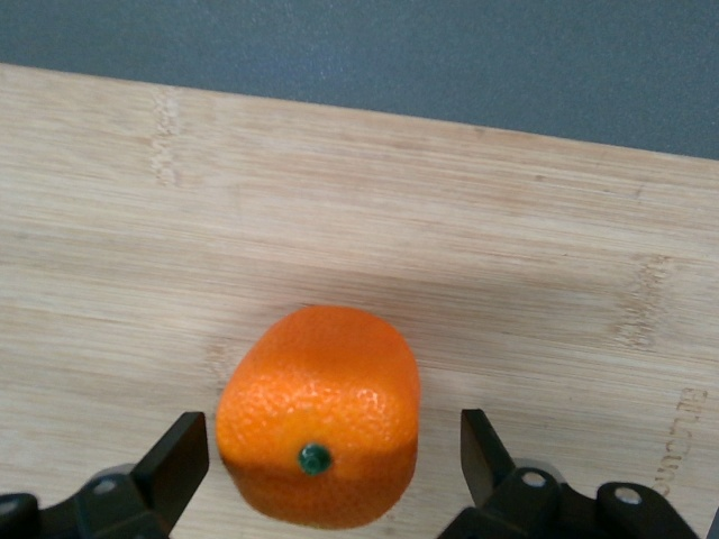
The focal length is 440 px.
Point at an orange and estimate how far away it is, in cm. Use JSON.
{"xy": [318, 410], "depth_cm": 11.7}
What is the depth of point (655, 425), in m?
0.173
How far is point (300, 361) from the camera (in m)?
0.125
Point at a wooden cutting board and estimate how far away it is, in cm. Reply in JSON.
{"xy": [543, 268], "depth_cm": 16.0}
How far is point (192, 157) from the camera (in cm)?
15.7
